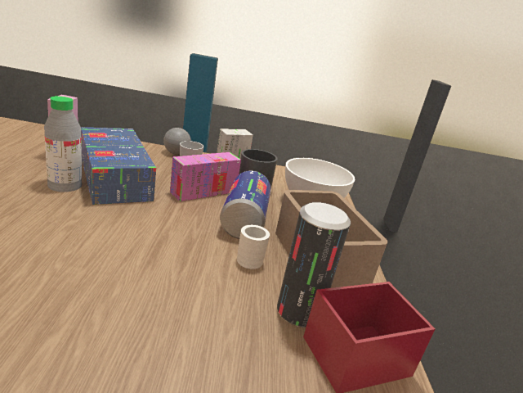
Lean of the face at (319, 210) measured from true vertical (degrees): 90
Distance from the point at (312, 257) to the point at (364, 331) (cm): 12.4
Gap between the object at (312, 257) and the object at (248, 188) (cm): 11.9
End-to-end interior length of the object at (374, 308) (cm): 8.6
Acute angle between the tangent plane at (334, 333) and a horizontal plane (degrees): 90
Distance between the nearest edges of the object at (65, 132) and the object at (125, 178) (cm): 0.9
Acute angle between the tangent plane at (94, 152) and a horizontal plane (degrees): 0
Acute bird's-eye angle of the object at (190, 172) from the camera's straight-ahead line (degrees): 47
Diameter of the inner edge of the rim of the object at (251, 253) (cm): 2.9
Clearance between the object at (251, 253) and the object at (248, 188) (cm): 2.7
